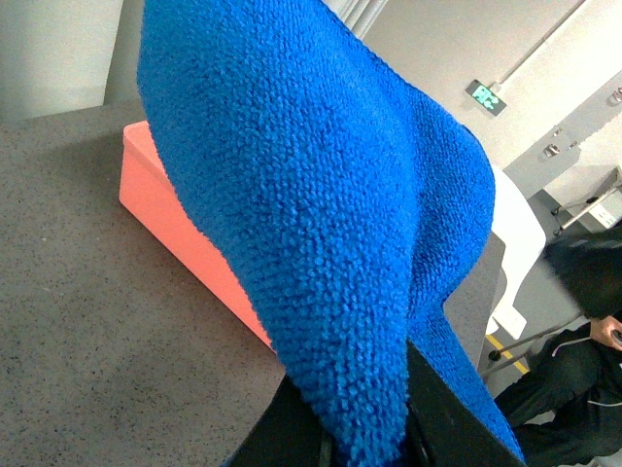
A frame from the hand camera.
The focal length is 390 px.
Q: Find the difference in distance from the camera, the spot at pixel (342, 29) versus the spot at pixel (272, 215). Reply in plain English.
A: That's about 1.9 inches.
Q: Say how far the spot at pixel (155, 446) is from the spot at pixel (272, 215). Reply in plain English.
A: Roughly 13.0 inches in a straight line.
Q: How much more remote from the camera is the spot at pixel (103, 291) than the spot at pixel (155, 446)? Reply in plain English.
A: The spot at pixel (103, 291) is 2.3 inches farther back.
